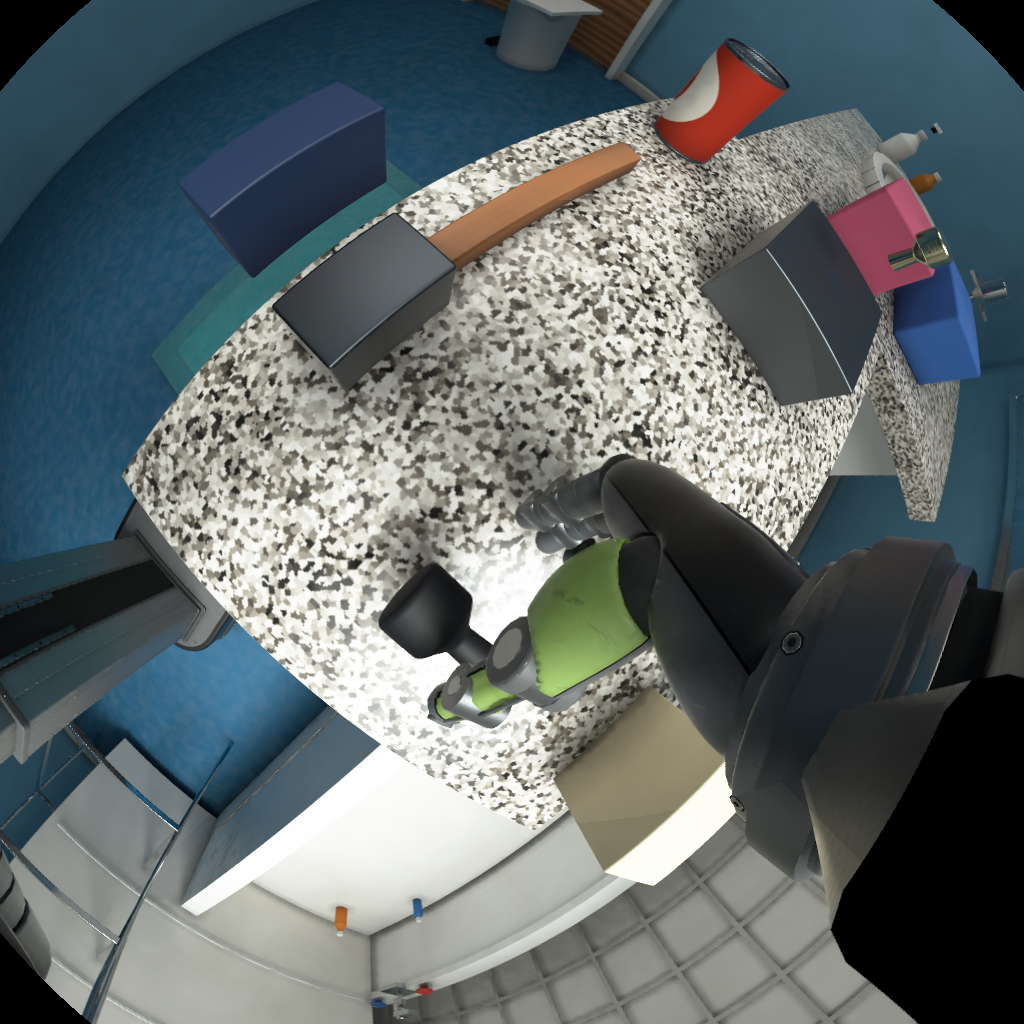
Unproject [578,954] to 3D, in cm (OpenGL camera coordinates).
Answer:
(20.0, -133.3, -65.2)

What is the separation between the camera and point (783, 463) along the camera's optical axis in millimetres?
278

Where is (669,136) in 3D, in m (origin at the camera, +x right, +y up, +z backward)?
(0.144, 0.343, -0.229)

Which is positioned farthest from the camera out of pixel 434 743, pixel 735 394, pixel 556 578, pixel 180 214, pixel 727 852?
pixel 180 214

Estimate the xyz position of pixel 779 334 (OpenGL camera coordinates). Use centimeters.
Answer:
(19.3, 12.8, -22.3)

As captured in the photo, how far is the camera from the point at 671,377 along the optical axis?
0.247 meters

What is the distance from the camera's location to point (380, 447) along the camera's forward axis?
0.684 ft

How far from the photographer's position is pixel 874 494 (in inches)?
46.15

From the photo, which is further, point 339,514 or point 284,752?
point 284,752

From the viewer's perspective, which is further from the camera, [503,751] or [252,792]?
[252,792]

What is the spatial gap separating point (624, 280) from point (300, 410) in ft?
0.736

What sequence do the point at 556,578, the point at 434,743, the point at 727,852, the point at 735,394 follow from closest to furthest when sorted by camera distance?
the point at 556,578 → the point at 434,743 → the point at 735,394 → the point at 727,852

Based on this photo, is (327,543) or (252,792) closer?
(327,543)

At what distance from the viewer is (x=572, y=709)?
0.803 feet

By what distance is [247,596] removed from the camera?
0.637 feet

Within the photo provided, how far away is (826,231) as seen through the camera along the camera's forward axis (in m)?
0.197

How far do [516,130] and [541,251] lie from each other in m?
1.544

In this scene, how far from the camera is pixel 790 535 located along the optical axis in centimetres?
28.5

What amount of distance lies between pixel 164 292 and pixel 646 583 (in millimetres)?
1570

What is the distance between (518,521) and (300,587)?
0.129m

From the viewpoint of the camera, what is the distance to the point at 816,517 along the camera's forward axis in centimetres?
137.6

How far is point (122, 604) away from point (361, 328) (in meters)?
0.794

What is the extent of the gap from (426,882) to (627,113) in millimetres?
1780
